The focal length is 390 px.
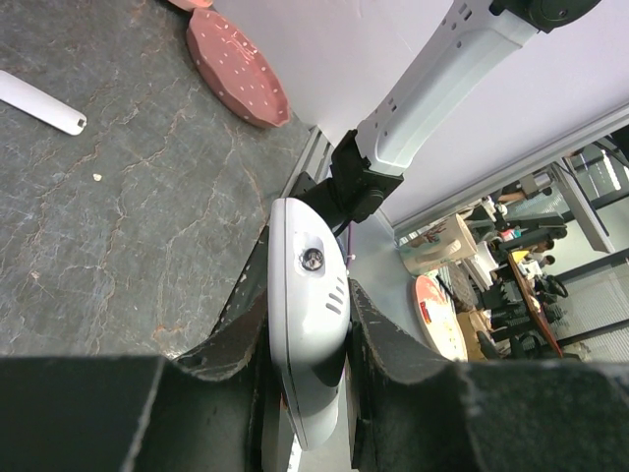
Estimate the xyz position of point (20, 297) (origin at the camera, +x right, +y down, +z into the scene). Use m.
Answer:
(-0.175, 0.035, 0.222)

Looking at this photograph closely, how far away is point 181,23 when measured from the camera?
0.524 m

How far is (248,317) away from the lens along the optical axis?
0.341ft

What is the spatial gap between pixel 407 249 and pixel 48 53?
679 mm

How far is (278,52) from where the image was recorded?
0.712 m

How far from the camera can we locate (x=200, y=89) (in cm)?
48.7

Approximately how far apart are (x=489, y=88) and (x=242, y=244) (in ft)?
1.793

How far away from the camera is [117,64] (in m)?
0.382

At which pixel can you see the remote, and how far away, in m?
(310,324), 0.084 m

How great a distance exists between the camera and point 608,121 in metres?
0.686

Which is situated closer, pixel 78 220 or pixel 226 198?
pixel 78 220

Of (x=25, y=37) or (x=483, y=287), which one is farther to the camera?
(x=483, y=287)

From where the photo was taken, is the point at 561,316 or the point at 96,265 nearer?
the point at 96,265

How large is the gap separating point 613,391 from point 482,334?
93.52 inches

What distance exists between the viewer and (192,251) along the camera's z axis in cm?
35.0

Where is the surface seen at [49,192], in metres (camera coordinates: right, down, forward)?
(-0.188, -0.031, 0.265)

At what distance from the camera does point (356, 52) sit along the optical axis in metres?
0.700

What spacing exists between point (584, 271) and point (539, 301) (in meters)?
0.649
